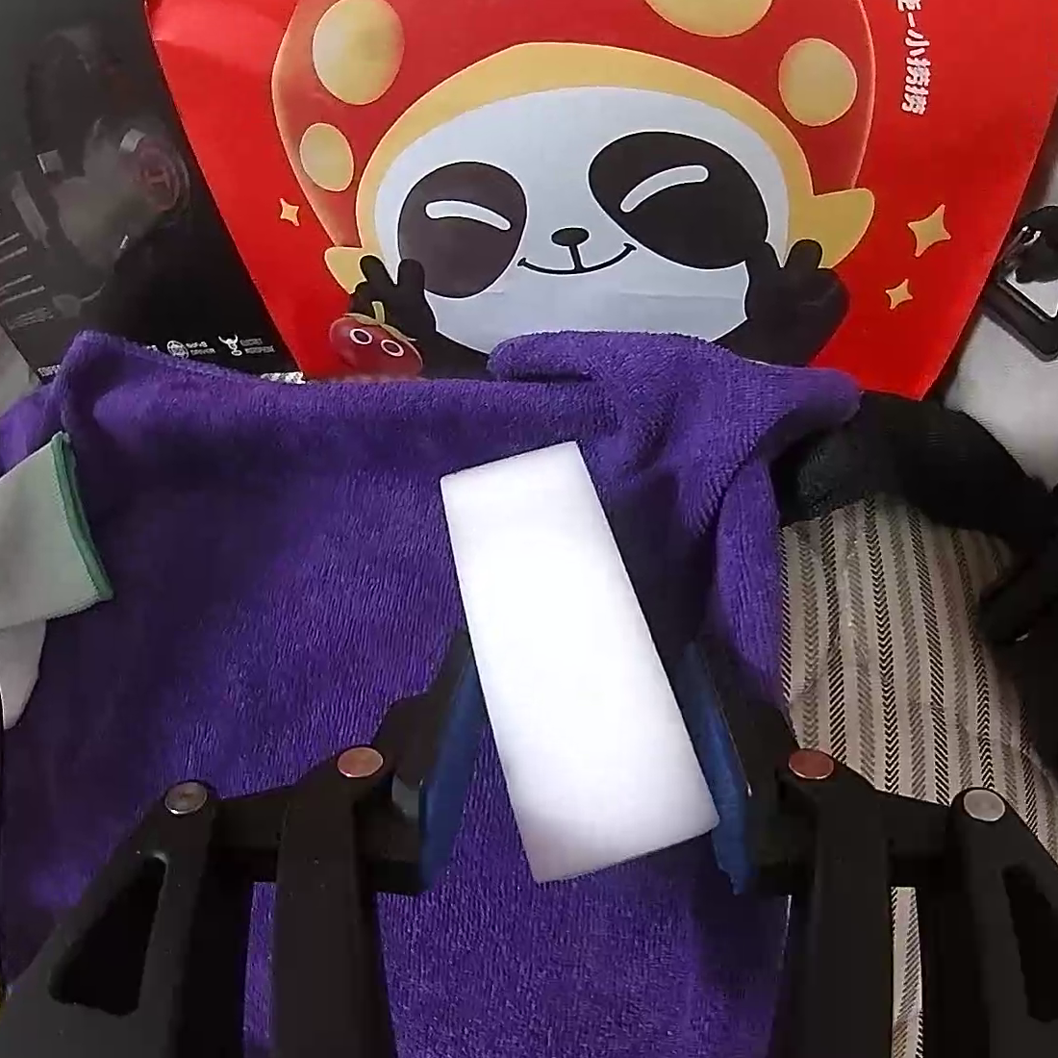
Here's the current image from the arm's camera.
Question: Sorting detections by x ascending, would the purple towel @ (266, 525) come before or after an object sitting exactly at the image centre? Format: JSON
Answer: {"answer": "before"}

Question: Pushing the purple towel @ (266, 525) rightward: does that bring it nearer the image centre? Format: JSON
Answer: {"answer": "yes"}

